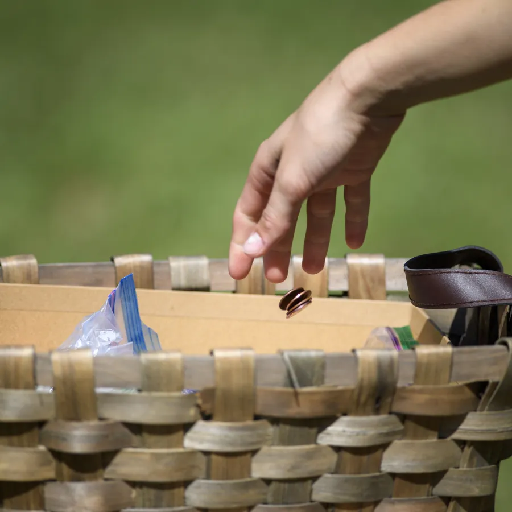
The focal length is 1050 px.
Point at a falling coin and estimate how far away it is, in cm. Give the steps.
Pixel: (295, 301)
Opposite edges: (283, 309), (310, 290)
Apparent span = sqrt((310 - 283)^2 + (309 - 290)^2) = 33 px
Physical span: about 1.9 cm
Depth = focal length * physical span / apparent span = 1050 * 1.9 / 33 = 60.5 cm
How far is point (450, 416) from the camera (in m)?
0.521
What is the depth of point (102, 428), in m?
0.497
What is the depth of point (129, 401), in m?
0.495
